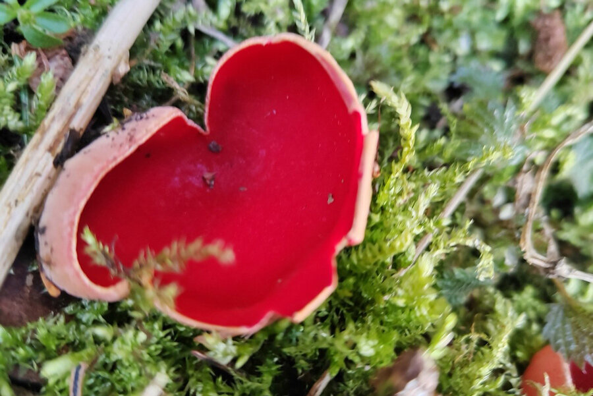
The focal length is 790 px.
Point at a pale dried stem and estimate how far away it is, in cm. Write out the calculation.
Location: (450, 208)
Opposite edges: (412, 263), (480, 168)
Span in pixels = sqrt((480 - 412)^2 + (263 - 168)^2) = 117 px
Actual span: about 1.7 cm
Depth = focal length * actual span / span in pixels = 790 * 1.7 / 117 = 11.5 cm
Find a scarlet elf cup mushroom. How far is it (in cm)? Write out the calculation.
Location: (225, 189)
Opposite edges: (46, 273), (365, 126)
Span in pixels = sqrt((365 - 46)^2 + (273 - 126)^2) = 351 px
Actual span: about 4.4 cm
Depth = focal length * actual span / span in pixels = 790 * 4.4 / 351 = 9.9 cm
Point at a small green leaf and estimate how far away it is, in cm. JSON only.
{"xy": [39, 37], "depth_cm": 10.0}
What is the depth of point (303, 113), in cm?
10.1
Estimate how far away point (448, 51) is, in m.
0.120
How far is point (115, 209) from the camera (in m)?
0.097
